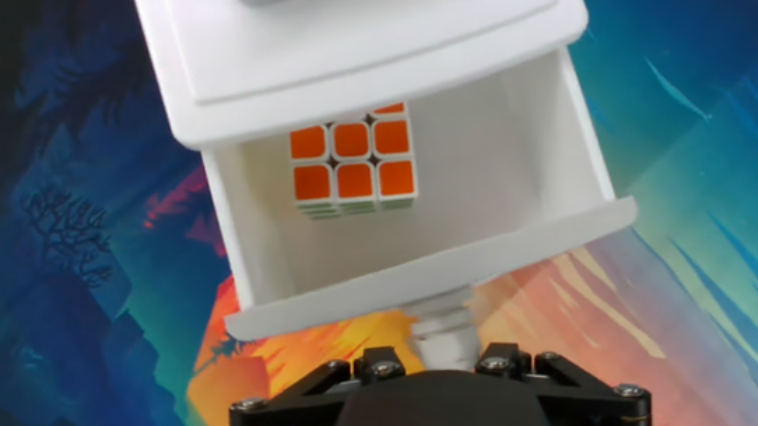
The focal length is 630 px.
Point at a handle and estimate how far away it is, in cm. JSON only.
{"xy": [439, 328], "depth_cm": 26.1}
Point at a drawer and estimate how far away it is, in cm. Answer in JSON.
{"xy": [410, 236], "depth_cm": 33.4}
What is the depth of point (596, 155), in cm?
26.1
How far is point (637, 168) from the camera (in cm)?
45.2
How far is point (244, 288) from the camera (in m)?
0.24
